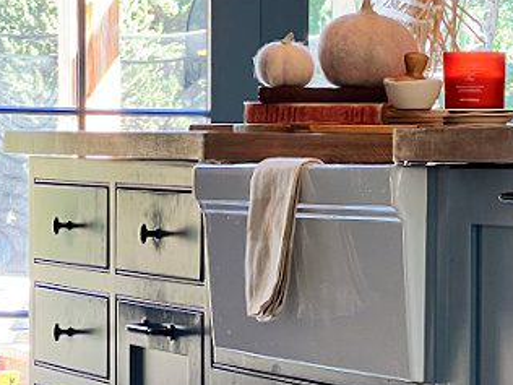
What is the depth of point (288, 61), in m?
3.04
